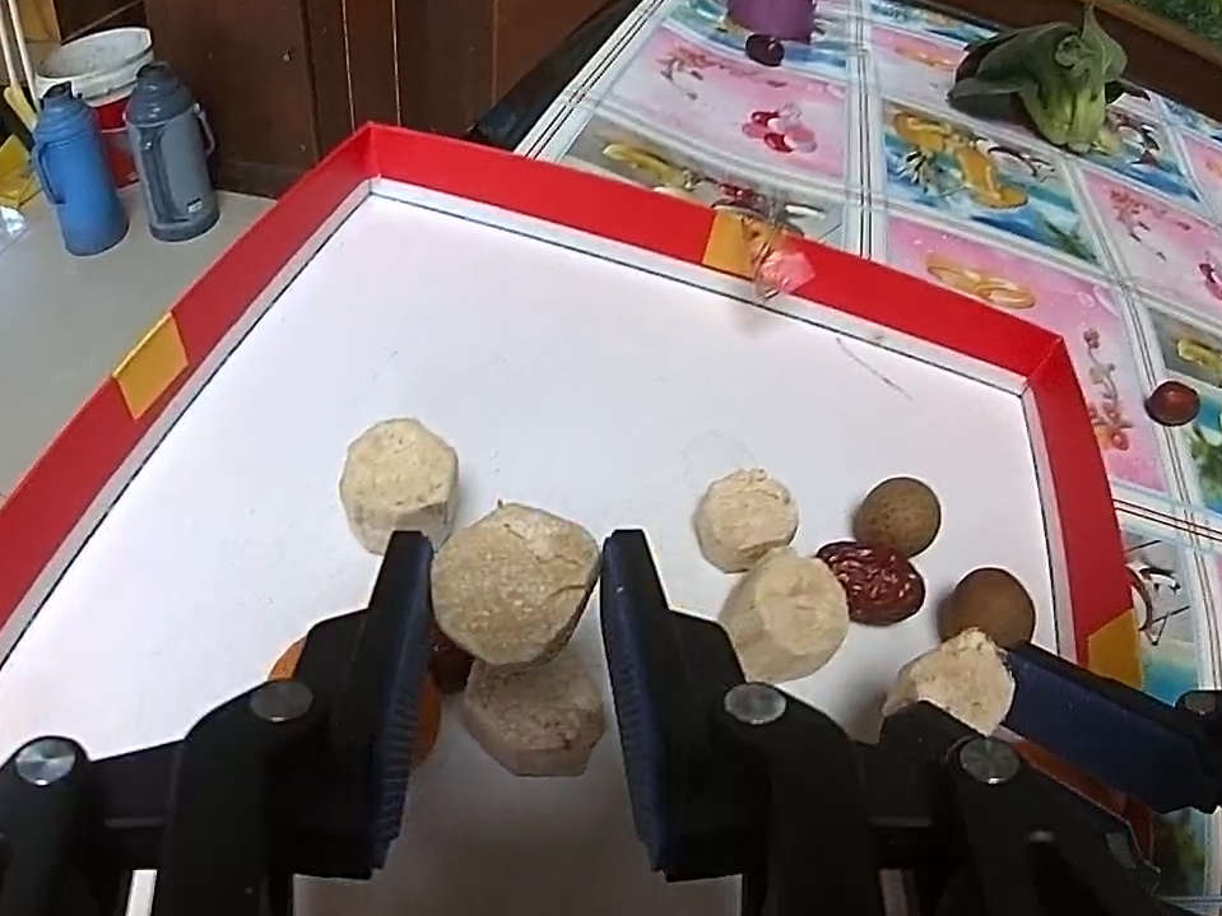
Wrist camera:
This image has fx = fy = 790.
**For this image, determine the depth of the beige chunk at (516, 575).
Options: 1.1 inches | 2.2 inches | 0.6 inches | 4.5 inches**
4.5 inches

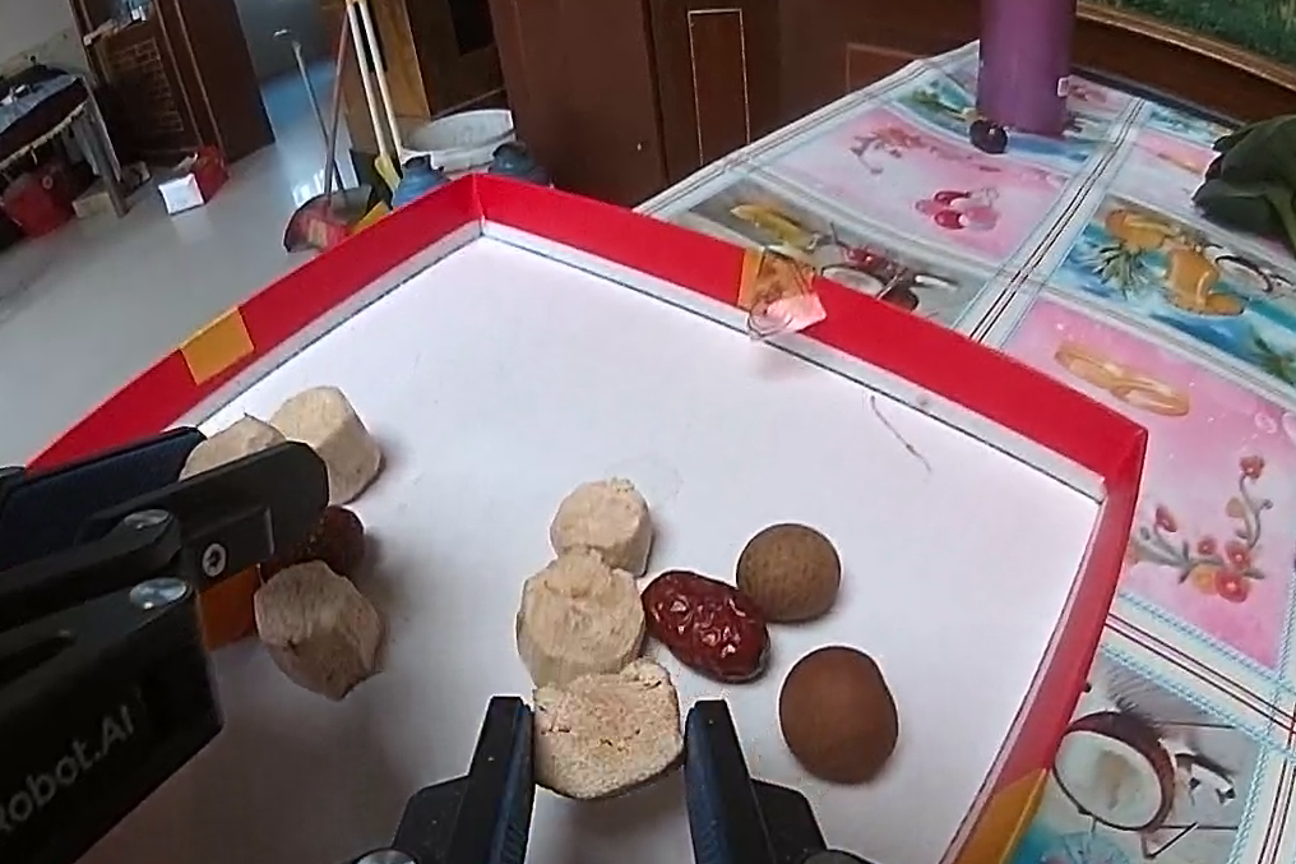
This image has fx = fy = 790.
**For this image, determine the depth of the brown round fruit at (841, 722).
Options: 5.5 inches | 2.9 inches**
5.5 inches

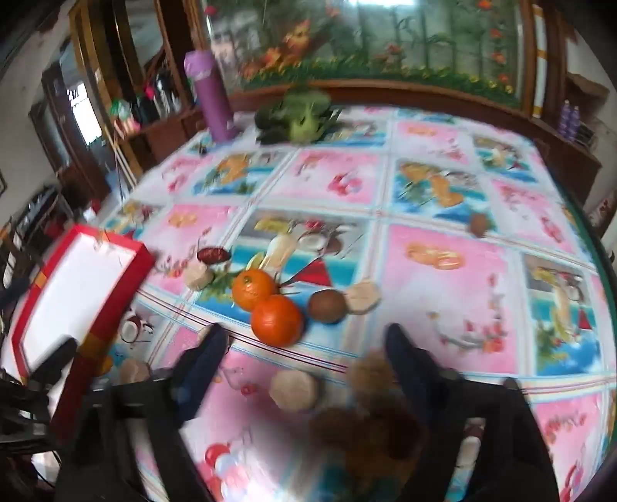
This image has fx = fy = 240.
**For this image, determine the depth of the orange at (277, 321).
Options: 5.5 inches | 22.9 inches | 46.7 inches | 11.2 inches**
5.5 inches

